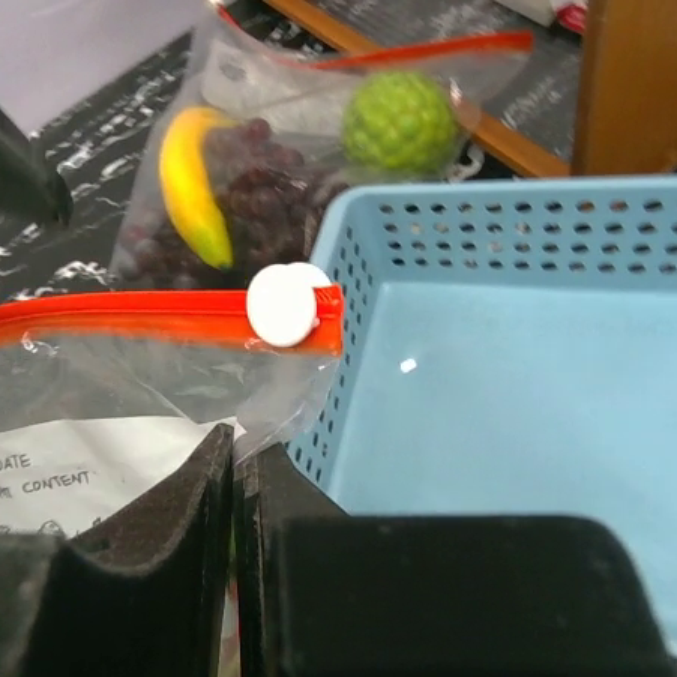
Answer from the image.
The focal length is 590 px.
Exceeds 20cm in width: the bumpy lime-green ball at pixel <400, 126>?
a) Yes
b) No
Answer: b
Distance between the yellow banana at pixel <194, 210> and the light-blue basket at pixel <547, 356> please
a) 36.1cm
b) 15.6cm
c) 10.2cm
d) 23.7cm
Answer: d
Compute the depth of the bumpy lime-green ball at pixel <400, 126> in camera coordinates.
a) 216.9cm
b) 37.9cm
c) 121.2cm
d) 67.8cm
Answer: b
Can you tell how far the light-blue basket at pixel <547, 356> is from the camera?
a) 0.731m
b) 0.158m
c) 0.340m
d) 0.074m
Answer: c
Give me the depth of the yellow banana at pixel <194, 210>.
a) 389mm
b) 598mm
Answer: a
